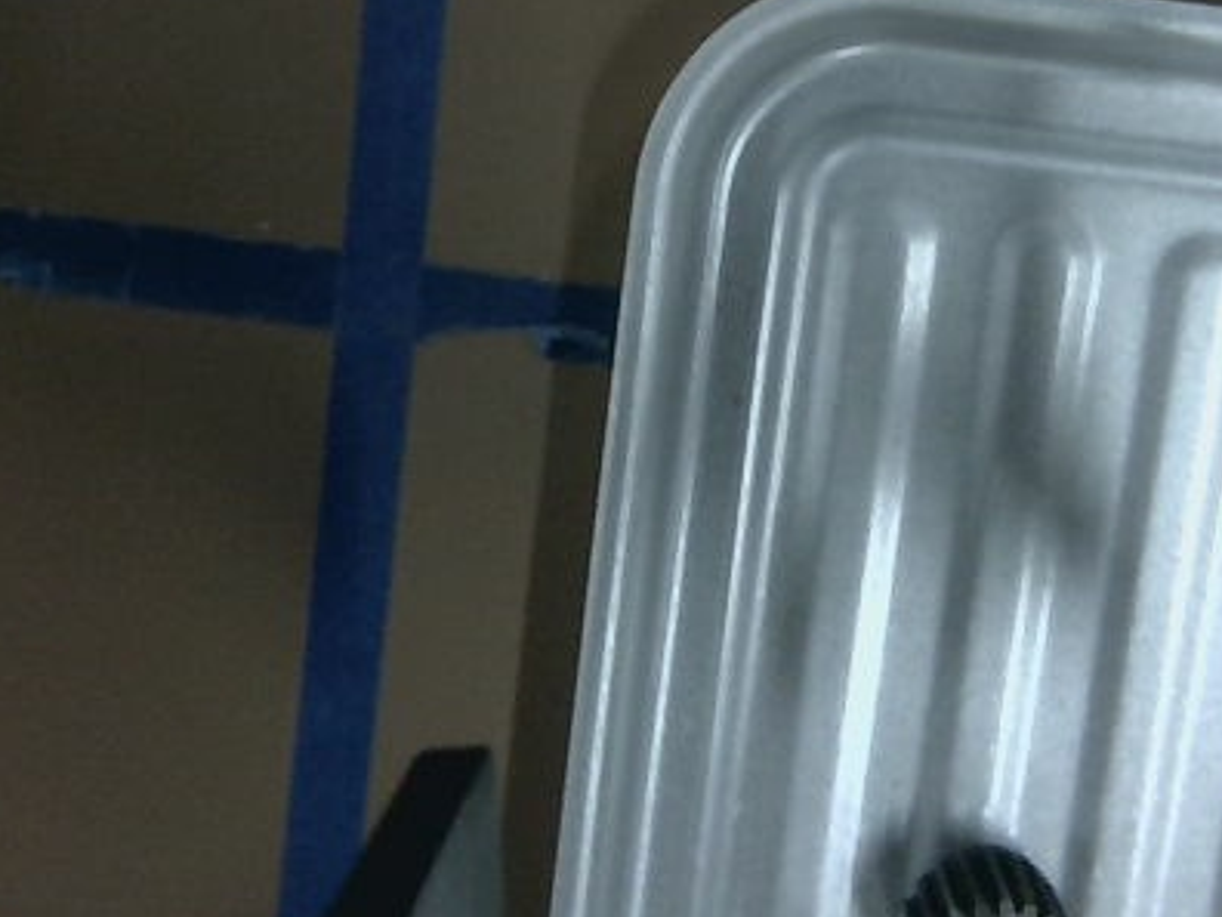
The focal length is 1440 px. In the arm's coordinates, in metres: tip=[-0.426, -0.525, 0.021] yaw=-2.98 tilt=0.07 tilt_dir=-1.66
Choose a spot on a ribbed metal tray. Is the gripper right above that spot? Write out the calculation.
Ribbed metal tray: pixel (1152, 402)
Going straight down, the gripper lands at: (908, 702)
Offset right in the picture ≈ 0.031 m
Offset up in the picture ≈ 0.037 m
Picture right, in the arm's axes = (cos(yaw), sin(yaw)) = (cos(-2.98), sin(-2.98)) = (-0.987, -0.161)
Picture up, in the arm's axes = (-sin(yaw), cos(yaw)) = (0.161, -0.987)
Move = offset right × picture right + offset up × picture up = 0.031 × (-0.987, -0.161) + 0.037 × (0.161, -0.987) = (-0.025, -0.042) m
Target = tip + move = (-0.426, -0.525) + (-0.025, -0.042) = (-0.451, -0.567) m
Length of the move = √((-0.025)² + (-0.042)²) = 0.049 m
Lined up (within 0.02 m)? 0.049 ≥ 0.02, so no
